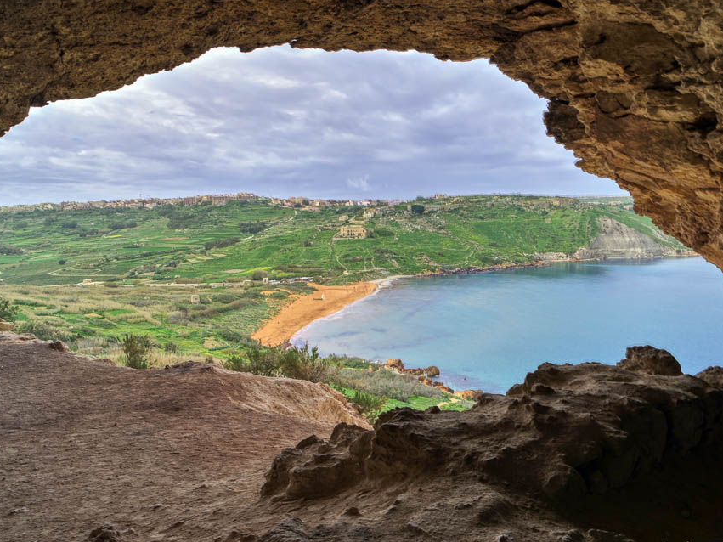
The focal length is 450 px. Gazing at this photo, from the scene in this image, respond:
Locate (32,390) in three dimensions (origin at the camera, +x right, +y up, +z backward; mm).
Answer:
(-5320, -1932, -7109)

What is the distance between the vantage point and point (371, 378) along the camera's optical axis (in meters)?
17.2

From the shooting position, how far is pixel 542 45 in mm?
6682

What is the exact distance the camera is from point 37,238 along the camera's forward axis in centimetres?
6591

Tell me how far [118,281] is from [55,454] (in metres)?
44.4

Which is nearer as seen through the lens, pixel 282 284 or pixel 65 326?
pixel 65 326

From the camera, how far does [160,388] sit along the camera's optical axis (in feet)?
24.6

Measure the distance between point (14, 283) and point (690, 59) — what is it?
184ft

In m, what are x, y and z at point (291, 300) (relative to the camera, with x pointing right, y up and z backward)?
(-5.93, -2.49, -37.85)

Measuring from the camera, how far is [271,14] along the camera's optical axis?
681 centimetres

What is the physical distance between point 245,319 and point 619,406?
30.1m

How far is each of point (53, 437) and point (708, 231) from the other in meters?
10.0

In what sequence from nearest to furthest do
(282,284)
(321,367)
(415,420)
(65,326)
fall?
(415,420)
(321,367)
(65,326)
(282,284)

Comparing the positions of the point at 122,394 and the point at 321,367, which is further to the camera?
the point at 321,367

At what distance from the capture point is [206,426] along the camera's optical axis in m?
6.25

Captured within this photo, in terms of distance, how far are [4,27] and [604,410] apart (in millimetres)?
8319

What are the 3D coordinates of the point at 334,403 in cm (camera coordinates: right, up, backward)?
(-57, -271, -921)

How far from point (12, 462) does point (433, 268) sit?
47.8 metres

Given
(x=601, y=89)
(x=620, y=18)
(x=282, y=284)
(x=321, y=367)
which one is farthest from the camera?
(x=282, y=284)

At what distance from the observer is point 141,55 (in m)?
7.33

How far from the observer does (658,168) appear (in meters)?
6.63

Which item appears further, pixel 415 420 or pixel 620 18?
pixel 620 18

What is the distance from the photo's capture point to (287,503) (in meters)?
3.61
